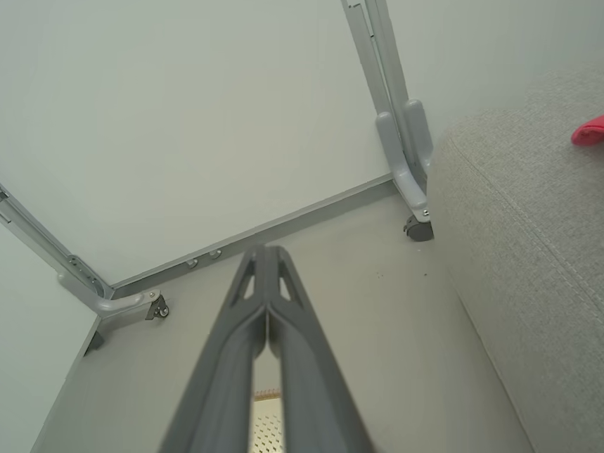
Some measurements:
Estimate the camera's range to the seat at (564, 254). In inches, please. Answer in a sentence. The camera is separated from the seat at (564, 254) by 11.1 inches.
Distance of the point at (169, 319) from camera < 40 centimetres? no
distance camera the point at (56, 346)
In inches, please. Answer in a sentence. In this image, the depth of the point at (56, 346) is roughly 30.6 inches.
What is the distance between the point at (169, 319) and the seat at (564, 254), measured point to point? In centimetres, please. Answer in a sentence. In the real scene, the point at (169, 319) and the seat at (564, 254) are separated by 89.8 centimetres, point to point.
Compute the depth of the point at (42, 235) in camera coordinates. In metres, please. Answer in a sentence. Relative to the camera, the point at (42, 235) sits at a depth of 0.879 metres.
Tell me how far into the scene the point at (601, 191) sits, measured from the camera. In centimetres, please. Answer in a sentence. The estimated depth of the point at (601, 191) from the camera is 28.7 centimetres.
